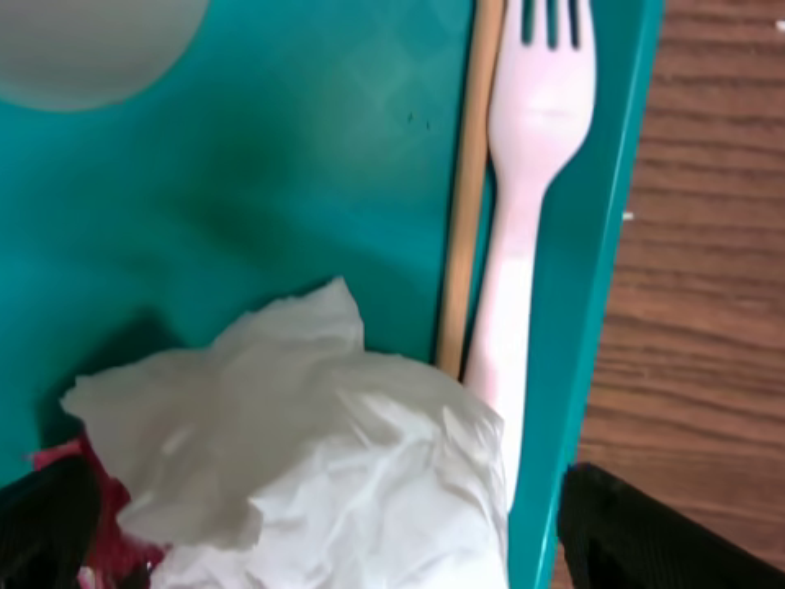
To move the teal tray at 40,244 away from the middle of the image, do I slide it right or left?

left

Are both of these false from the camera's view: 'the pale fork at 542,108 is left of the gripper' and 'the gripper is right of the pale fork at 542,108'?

yes

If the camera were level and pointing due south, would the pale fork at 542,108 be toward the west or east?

west

